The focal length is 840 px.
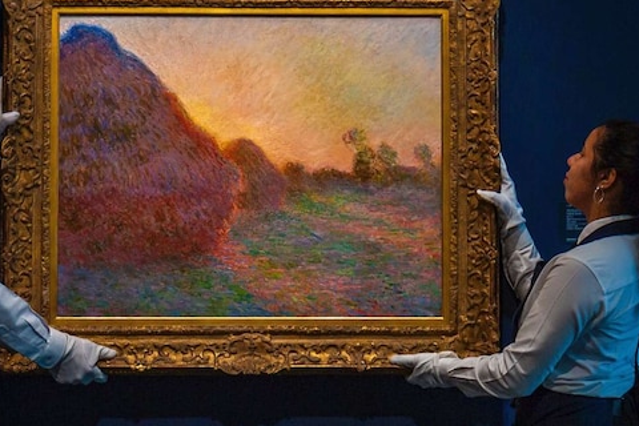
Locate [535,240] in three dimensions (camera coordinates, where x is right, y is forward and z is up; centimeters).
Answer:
(56, 222, -7)

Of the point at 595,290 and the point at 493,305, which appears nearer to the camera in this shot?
the point at 595,290

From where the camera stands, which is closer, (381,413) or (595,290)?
(595,290)

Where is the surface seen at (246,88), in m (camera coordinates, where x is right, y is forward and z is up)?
(-0.18, 2.09, 0.31)

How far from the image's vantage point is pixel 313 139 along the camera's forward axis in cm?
211

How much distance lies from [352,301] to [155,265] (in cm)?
50

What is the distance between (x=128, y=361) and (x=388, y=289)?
2.20 ft

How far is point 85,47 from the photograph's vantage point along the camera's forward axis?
2052 millimetres

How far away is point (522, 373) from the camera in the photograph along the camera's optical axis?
71.9 inches

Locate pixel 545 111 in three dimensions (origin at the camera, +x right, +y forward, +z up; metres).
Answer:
(0.59, 2.22, 0.27)

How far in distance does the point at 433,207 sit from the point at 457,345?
351 mm

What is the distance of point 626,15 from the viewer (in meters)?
2.25

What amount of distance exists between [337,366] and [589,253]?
2.18ft

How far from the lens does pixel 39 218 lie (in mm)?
2023

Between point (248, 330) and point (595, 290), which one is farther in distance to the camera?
point (248, 330)

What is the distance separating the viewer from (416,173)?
213 centimetres

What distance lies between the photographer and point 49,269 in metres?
2.03

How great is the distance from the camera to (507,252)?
2.15 m

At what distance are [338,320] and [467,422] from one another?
0.44 m

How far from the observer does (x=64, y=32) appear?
6.71 feet

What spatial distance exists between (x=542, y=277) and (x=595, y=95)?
0.62 m
